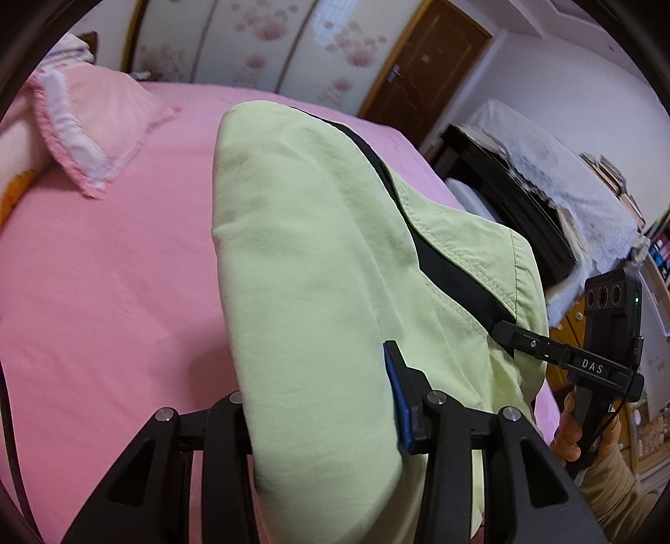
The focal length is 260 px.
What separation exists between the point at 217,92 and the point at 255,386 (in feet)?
4.56

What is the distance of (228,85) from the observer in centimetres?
141.5

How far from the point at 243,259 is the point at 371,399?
6.2 centimetres

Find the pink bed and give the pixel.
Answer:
(104, 272)

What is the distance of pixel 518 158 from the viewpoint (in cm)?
125.5

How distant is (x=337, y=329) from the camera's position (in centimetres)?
8.3

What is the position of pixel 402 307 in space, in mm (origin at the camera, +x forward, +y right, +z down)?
(151, 41, 14)

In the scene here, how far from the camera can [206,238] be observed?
1.299 ft

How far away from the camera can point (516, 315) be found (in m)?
0.19

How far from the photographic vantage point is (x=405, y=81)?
2.05 m

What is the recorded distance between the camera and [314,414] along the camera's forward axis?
6.6cm

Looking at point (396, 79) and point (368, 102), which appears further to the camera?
point (396, 79)

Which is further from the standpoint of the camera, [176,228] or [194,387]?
[176,228]

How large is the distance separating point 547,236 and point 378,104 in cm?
222.1

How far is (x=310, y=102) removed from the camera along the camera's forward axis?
1.69m

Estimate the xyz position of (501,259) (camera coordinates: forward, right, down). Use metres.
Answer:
(0.204, 0.156, -0.023)

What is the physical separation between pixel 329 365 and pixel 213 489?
5.0 cm

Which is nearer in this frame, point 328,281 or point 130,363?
point 328,281
